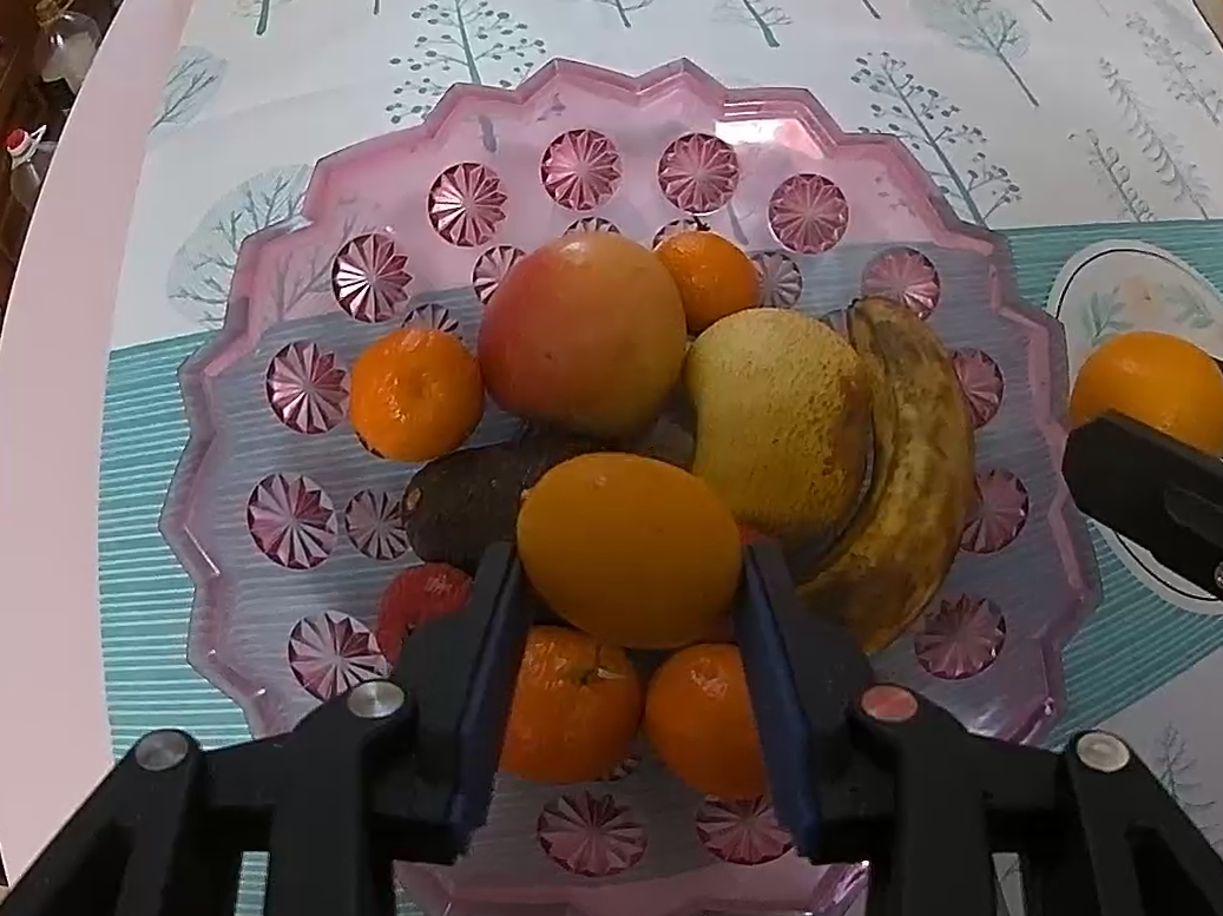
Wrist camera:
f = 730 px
[request] If the rule is 'grab the orange seen at column 632, row 552 unless it is closer to the camera than the dark avocado', should the orange seen at column 632, row 552 be grabbed?
[reply] no
[request] Is the big reddish fruit seen at column 585, row 340 the wrong answer to 'which is more to the right in this image, the big reddish fruit seen at column 585, row 340 or the browned banana?'
[reply] yes
[request] Once the picture is rotated 180 degrees, which would have the smaller top-origin y pixel value, the orange seen at column 632, row 552 or the big reddish fruit seen at column 585, row 340?
[reply] the orange
[request] Suppose a gust pushed the browned banana leftward in the camera's view. Would that bring it nearer to the orange seen at column 632, row 552 side to side?
[reply] yes
[request] Someone told to hand over the left one of the dark avocado and the yellow pear, as seen in this photo, gives the dark avocado. Was that wrong?
[reply] no
